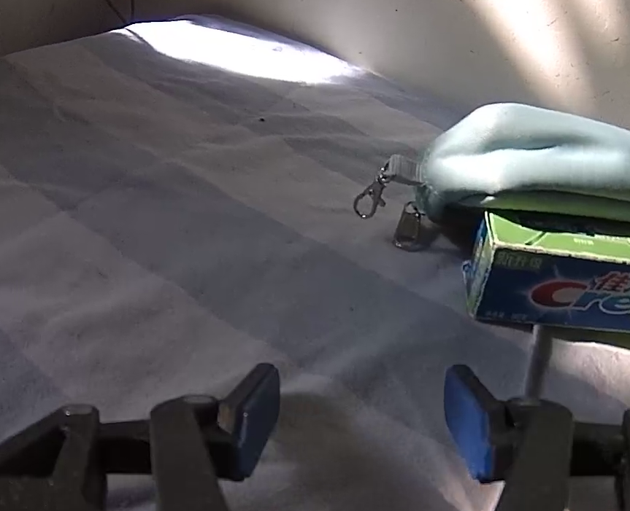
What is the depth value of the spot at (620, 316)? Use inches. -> 8.0 in
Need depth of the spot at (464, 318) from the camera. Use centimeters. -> 21.4 cm
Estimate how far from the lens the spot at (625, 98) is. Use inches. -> 13.5 in
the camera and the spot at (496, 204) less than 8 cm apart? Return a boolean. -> false
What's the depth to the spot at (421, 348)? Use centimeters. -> 19.6 cm
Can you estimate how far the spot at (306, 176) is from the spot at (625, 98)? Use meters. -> 0.252 m
